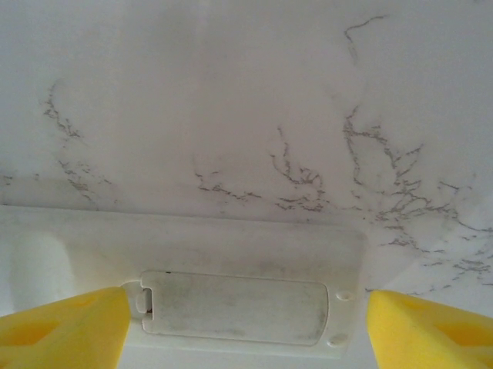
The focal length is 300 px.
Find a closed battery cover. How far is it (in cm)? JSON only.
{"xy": [235, 306], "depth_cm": 9.8}
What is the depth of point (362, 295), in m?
0.124
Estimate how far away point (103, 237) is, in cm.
9.6
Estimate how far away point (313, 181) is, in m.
0.110
